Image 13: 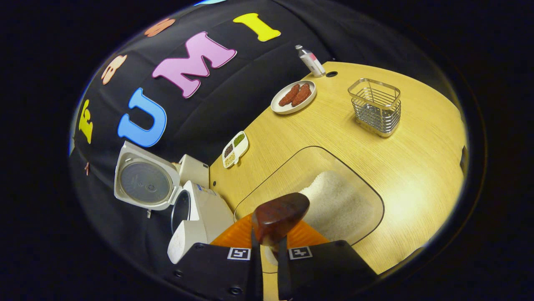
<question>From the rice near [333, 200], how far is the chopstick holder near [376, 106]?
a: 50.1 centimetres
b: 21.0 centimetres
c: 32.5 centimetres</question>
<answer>b: 21.0 centimetres</answer>
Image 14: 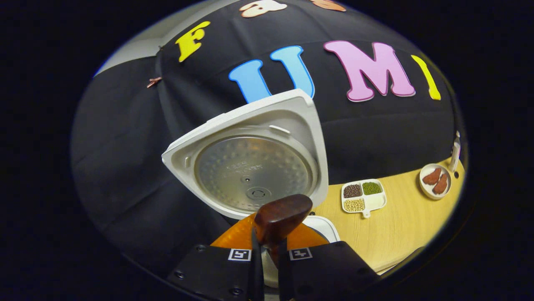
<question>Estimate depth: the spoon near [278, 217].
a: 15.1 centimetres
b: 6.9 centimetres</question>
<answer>b: 6.9 centimetres</answer>
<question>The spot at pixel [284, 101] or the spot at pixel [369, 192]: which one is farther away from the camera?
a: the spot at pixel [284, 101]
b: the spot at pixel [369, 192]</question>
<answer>b: the spot at pixel [369, 192]</answer>
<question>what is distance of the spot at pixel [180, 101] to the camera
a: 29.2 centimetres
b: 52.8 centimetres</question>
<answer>b: 52.8 centimetres</answer>
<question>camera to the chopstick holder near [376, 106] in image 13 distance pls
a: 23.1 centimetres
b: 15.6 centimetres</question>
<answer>b: 15.6 centimetres</answer>
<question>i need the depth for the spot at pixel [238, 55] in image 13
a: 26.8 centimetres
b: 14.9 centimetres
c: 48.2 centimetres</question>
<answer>c: 48.2 centimetres</answer>
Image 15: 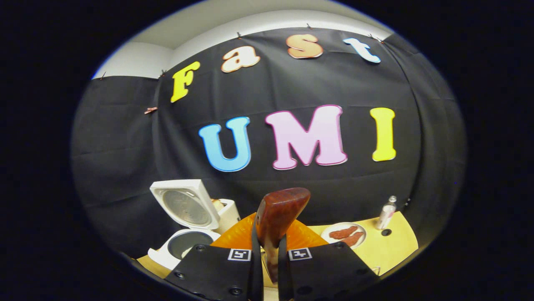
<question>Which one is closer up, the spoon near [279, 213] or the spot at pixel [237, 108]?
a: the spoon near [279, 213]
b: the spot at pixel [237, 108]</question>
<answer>a: the spoon near [279, 213]</answer>
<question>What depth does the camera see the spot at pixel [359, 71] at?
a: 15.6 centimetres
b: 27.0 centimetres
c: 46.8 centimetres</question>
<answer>c: 46.8 centimetres</answer>
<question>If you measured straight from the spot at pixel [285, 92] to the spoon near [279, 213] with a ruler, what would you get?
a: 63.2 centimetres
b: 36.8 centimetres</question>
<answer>a: 63.2 centimetres</answer>
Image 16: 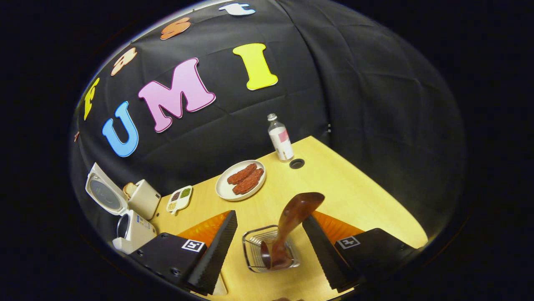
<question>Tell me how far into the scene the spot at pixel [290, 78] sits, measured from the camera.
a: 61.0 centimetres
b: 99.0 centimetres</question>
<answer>a: 61.0 centimetres</answer>
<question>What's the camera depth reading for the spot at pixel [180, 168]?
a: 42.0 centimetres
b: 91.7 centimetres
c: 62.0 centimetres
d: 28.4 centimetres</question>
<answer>c: 62.0 centimetres</answer>
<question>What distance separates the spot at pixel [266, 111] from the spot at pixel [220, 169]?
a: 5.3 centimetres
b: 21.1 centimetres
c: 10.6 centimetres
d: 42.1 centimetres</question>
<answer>d: 42.1 centimetres</answer>
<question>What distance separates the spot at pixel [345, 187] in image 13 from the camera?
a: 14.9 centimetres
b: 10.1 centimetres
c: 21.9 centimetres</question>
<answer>c: 21.9 centimetres</answer>
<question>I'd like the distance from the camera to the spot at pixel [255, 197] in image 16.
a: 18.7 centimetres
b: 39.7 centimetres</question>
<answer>b: 39.7 centimetres</answer>
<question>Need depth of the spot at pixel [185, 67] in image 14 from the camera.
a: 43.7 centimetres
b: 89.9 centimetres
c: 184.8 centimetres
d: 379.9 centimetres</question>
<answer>a: 43.7 centimetres</answer>
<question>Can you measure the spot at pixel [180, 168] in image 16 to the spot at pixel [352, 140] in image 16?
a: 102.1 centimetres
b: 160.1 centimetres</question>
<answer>a: 102.1 centimetres</answer>
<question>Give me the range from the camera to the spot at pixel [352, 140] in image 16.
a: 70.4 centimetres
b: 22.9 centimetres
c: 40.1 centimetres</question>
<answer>a: 70.4 centimetres</answer>
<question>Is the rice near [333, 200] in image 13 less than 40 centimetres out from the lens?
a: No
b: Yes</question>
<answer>b: Yes</answer>
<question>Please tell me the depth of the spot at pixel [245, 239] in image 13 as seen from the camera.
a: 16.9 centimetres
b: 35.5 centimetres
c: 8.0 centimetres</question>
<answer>c: 8.0 centimetres</answer>
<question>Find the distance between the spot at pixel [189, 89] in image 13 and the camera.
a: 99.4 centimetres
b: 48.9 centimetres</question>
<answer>b: 48.9 centimetres</answer>
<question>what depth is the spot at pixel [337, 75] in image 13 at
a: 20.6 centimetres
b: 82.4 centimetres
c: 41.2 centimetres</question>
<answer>c: 41.2 centimetres</answer>
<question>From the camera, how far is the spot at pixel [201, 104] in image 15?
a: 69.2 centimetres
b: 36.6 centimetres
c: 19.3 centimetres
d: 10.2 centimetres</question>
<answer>a: 69.2 centimetres</answer>
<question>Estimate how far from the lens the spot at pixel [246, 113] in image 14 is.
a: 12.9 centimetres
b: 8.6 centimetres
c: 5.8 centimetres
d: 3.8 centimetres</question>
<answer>a: 12.9 centimetres</answer>
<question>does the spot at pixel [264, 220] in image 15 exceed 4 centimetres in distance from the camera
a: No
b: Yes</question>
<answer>b: Yes</answer>
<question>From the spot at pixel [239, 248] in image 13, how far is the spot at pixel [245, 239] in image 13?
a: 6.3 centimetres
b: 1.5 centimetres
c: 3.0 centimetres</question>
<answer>b: 1.5 centimetres</answer>
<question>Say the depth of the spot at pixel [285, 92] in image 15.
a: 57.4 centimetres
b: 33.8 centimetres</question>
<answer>a: 57.4 centimetres</answer>
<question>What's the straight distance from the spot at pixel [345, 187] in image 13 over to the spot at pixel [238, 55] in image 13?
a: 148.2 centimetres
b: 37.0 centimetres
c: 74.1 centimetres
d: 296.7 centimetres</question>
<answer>c: 74.1 centimetres</answer>
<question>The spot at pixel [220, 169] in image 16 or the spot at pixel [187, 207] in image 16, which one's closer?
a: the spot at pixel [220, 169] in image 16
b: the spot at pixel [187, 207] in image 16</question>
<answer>b: the spot at pixel [187, 207] in image 16</answer>
